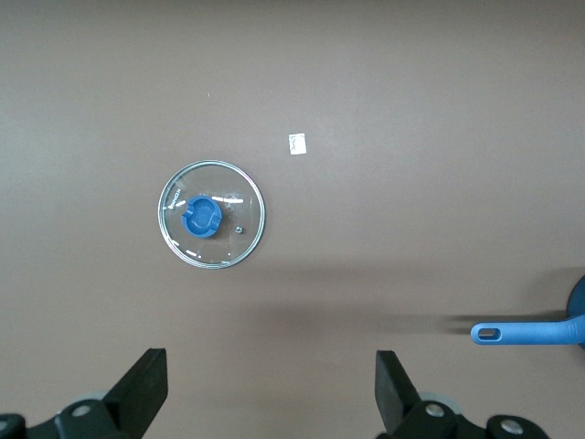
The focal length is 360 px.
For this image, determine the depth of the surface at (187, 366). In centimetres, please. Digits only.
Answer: 59.0
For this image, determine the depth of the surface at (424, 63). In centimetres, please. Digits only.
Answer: 52.0
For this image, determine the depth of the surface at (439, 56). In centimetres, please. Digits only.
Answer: 51.7
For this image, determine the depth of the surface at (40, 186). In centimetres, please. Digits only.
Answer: 58.5
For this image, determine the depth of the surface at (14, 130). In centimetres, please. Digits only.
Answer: 58.1
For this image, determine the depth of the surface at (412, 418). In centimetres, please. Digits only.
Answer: 10.1
